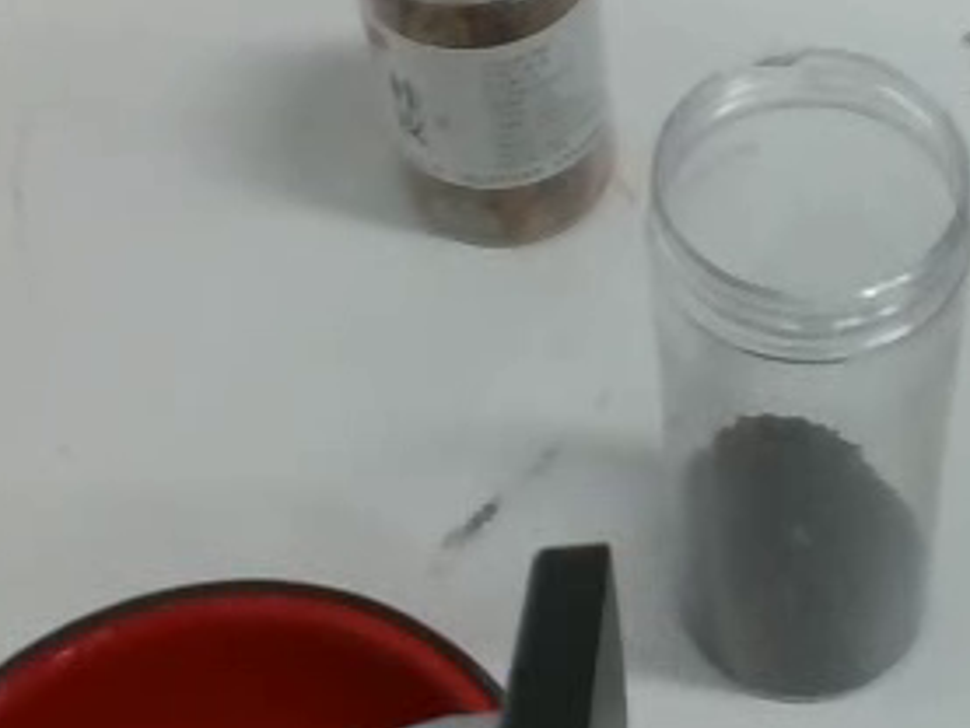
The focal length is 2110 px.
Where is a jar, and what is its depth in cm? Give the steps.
Position in the image: (810, 176)
Opposite edges: (665, 383), (955, 367)
Size in the image = √((955 − 665)² + (383 − 367)²) = 290 px
Physical size ≈ 5.9 cm
Depth = focal length × physical size ÷ size in the image = 2110 × 5.9 ÷ 290 = 42.9 cm
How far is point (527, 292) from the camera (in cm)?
59.7
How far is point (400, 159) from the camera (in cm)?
62.3
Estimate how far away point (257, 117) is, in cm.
63.2
